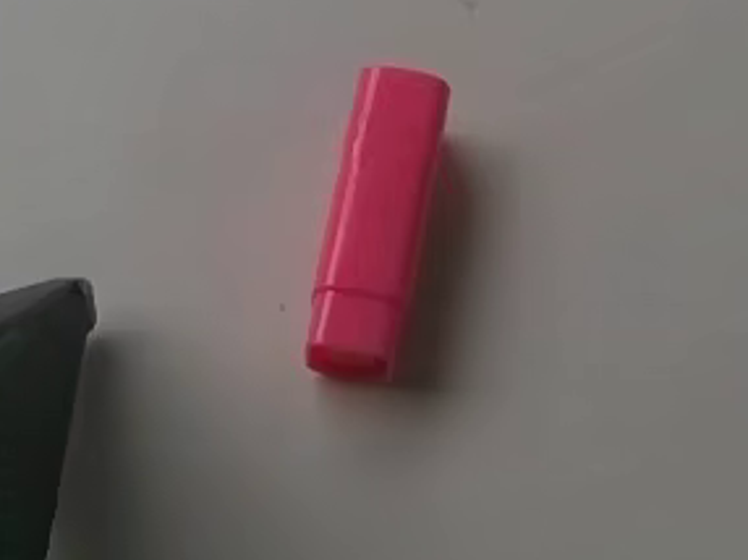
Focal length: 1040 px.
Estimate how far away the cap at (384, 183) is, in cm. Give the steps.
Actual span ≈ 3.2 cm
Edges: (345, 381), (408, 68)
Span in the image = sqrt((408 - 345)^2 + (381 - 68)^2) = 319 px
Distance from the camera = focal length * actual span / span in the image = 1040 * 3.2 / 319 = 10.4 cm
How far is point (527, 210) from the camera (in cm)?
11.2
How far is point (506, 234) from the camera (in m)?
0.110
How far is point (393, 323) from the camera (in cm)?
9.7
